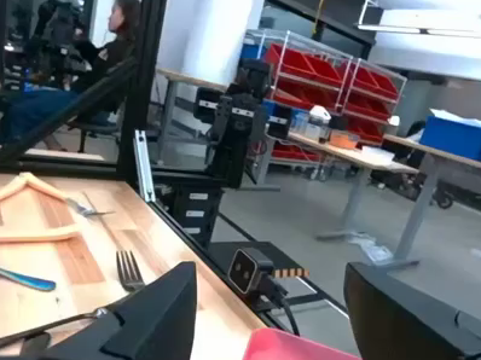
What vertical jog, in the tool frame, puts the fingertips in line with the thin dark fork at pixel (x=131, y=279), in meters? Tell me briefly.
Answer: Shift 0.162 meters down.
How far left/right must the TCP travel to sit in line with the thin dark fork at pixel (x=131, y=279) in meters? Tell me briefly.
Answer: It comes to 0.127 meters to the left.
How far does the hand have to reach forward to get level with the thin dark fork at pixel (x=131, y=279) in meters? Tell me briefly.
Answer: That'd be 0.283 meters.
